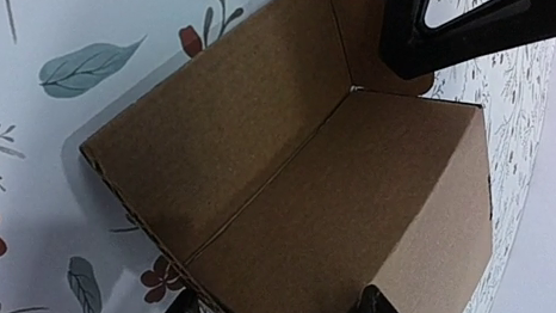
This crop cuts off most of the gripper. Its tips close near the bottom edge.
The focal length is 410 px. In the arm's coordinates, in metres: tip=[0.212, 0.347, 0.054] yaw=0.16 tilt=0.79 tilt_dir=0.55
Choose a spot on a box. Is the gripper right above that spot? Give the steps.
Box: pixel (284, 167)
Spot straight below the gripper: (208, 260)
Error right in the image ≈ 0.040 m
Error up in the image ≈ 0.020 m
Image right, in the arm's axes = (cos(yaw), sin(yaw)) = (cos(0.16), sin(0.16)) = (0.987, 0.159)
Image up, in the arm's axes = (-sin(yaw), cos(yaw)) = (-0.159, 0.987)
Move = error right × image right + error up × image up = 0.040 × (0.987, 0.159) + 0.020 × (-0.159, 0.987) = (0.036, 0.026) m
Goal = tip + move = (0.212, 0.347) + (0.036, 0.026) = (0.248, 0.373) m
Length of the move = √(0.036² + 0.026²) = 0.044 m
Lined up (within 0.02 m)? 0.044 ≥ 0.02, so no
